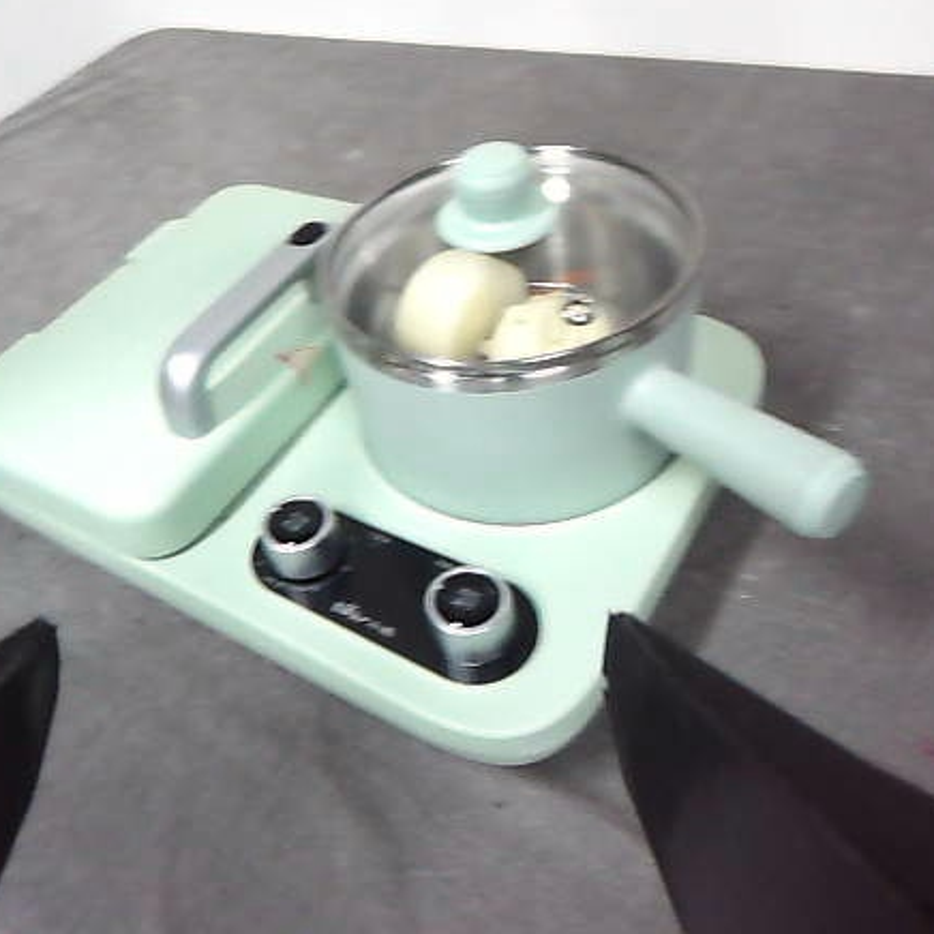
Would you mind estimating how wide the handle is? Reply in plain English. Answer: The width of the handle is 29mm.
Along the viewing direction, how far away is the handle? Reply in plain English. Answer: The range from the camera to the handle is 342mm.
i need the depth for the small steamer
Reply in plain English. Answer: In camera coordinates, the small steamer has a depth of 370mm.
